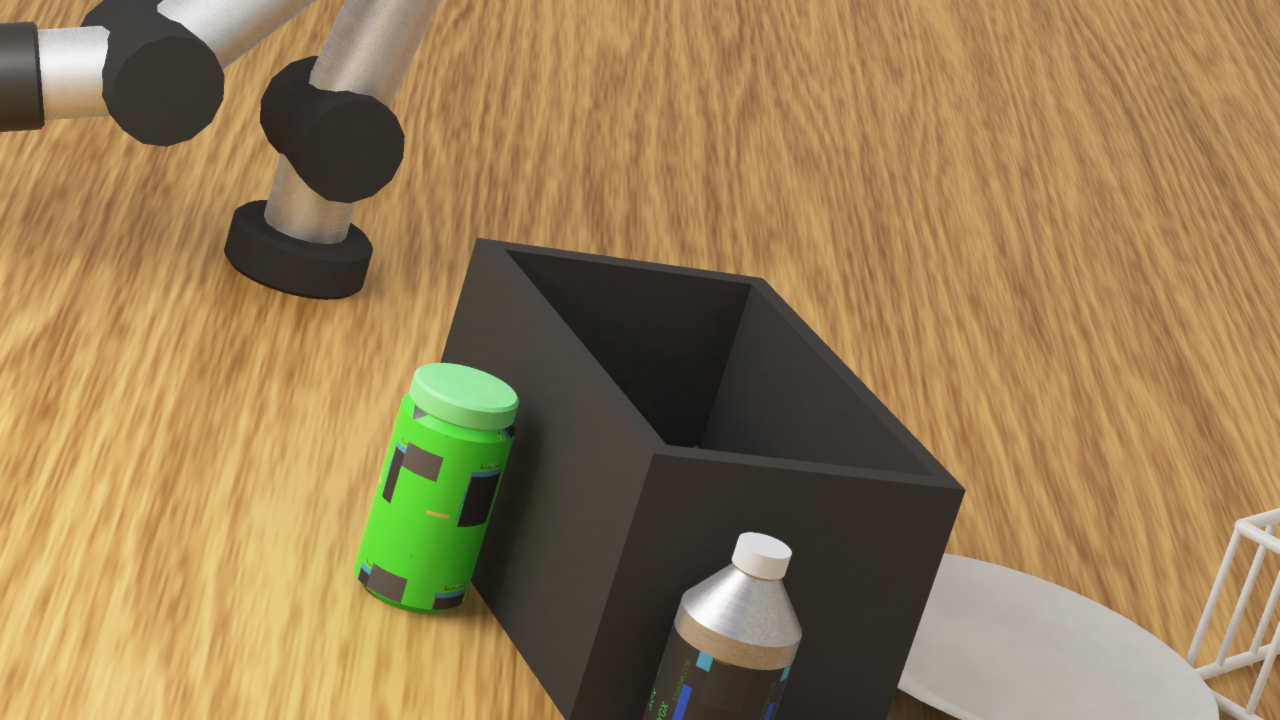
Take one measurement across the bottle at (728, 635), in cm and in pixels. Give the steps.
True size ≈ 6.8 cm
Edge pixels: (675, 618), (794, 656)
Size in pixels = sqrt((794 - 675)^2 + (656 - 618)^2) = 125 px
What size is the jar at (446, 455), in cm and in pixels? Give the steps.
True size ≈ 14.5 cm
Edge pixels: (402, 609), (472, 368)
Size in pixels = sqrt((472 - 402)^2 + (609 - 368)^2) = 251 px
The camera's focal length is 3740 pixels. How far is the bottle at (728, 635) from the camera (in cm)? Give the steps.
Distance from the camera = focal length * true size / size in pixels = 3740 * 6.8 / 125 = 203.5 cm
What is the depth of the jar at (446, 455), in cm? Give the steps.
Distance from the camera = focal length * true size / size in pixels = 3740 * 14.5 / 251 = 216.1 cm
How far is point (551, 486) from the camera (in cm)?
215.3
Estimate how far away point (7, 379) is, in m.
2.320
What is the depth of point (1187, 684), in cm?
236.2
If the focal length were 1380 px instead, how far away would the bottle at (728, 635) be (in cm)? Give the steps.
Distance from the camera = focal length * true size / size in pixels = 1380 * 6.8 / 125 = 75.1 cm
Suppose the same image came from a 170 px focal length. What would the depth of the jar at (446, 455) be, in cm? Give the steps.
Distance from the camera = focal length * true size / size in pixels = 170 * 14.5 / 251 = 9.8 cm
